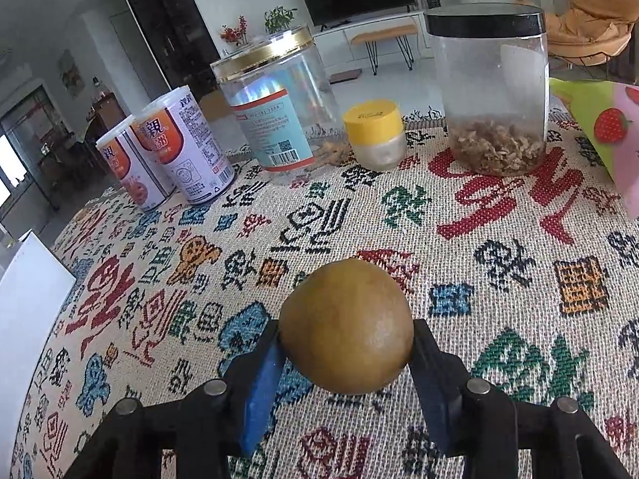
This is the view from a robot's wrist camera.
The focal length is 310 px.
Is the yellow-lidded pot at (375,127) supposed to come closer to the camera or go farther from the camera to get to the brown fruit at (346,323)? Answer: closer
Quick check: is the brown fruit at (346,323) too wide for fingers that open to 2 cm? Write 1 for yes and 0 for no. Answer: 1
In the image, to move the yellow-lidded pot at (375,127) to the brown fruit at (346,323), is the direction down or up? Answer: down
